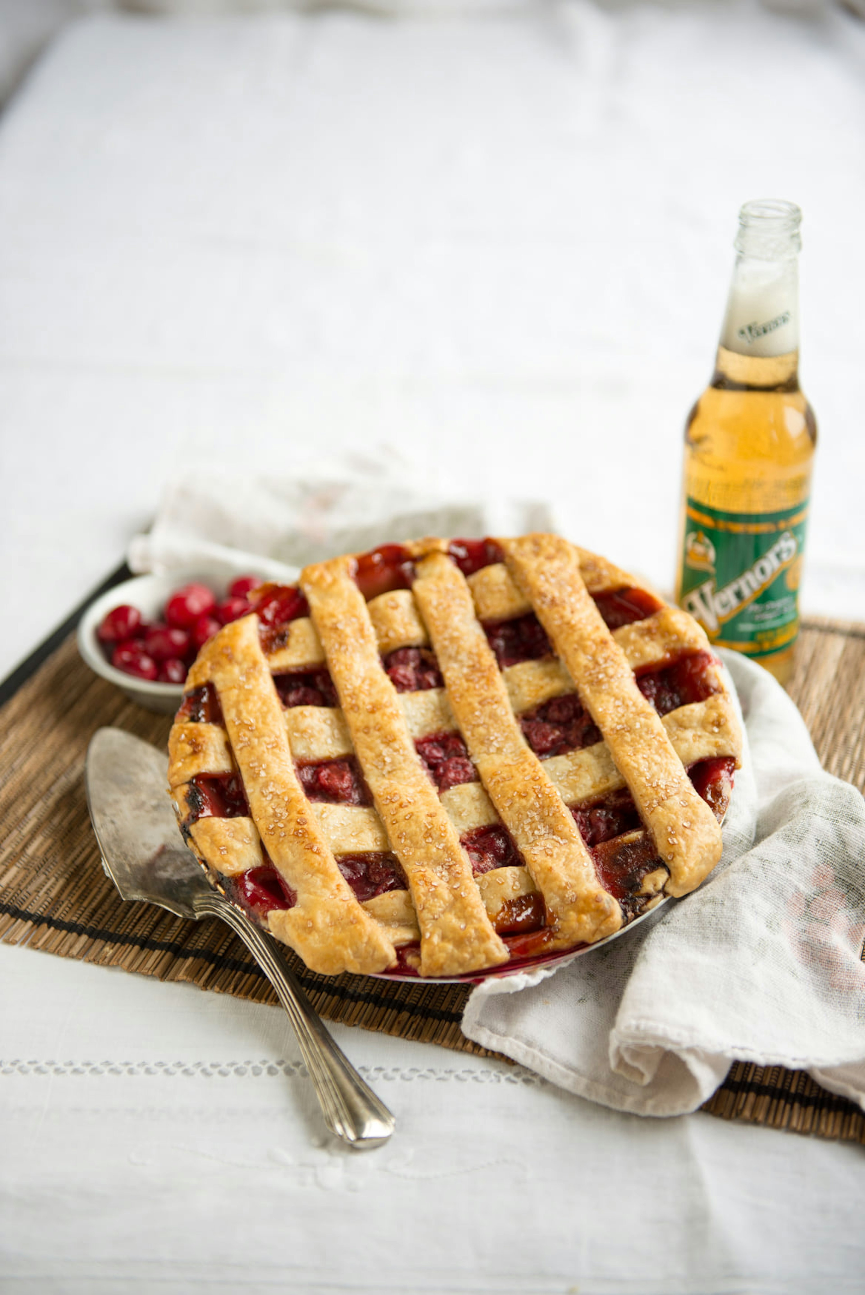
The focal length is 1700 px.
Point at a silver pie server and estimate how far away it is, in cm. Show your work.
Position in the image: (190, 895)
Opposite edges: (88, 747), (380, 1144)
Size in the image = sqrt((380 - 88)^2 + (1144 - 747)^2) = 493 px
Actual size ≈ 21.2 cm
Depth = focal length * actual size / size in the image = 1700 * 21.2 / 493 = 73.1 cm
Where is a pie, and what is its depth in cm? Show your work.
Position in the image: (453, 755)
Opposite edges: (169, 778), (737, 732)
Size in the image = sqrt((737 - 169)^2 + (778 - 732)^2) = 570 px
Actual size ≈ 23.8 cm
Depth = focal length * actual size / size in the image = 1700 * 23.8 / 570 = 71.0 cm
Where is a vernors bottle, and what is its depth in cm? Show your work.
Position in the image: (750, 456)
Opposite edges: (738, 650), (765, 204)
Size in the image = sqrt((765 - 738)^2 + (650 - 204)^2) = 447 px
Actual size ≈ 20.9 cm
Depth = focal length * actual size / size in the image = 1700 * 20.9 / 447 = 79.5 cm
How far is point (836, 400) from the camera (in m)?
1.151
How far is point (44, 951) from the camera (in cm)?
72.0
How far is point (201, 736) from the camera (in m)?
0.720
